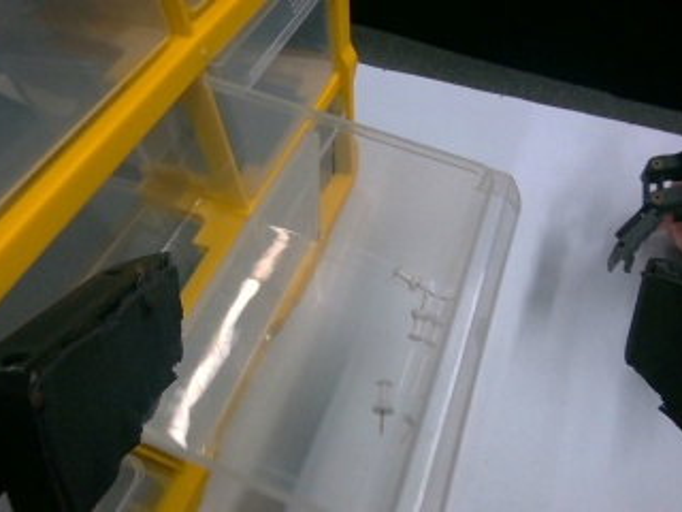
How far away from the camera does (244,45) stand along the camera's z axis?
0.623ft

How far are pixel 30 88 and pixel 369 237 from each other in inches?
5.45

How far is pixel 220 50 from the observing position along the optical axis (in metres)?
0.180

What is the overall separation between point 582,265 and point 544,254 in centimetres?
3.0

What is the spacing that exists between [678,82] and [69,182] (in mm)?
1405

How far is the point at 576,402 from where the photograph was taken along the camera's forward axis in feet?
0.984

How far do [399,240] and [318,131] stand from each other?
0.063m

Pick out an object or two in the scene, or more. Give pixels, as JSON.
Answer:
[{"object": "pulled-out clear drawer", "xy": [463, 265]}]

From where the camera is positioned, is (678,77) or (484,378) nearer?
(484,378)

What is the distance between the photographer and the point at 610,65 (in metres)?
1.149

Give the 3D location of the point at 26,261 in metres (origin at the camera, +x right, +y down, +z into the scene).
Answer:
(-0.085, 0.001, 0.127)

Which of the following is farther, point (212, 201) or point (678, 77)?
point (678, 77)

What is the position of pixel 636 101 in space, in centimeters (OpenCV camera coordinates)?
(78.9, -41.3, 119.6)

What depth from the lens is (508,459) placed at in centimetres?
28.3

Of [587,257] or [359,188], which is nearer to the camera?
[359,188]

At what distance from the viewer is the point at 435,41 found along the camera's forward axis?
1.305 meters

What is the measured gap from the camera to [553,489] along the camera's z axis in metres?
0.273

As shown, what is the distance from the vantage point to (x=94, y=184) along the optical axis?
0.142 m
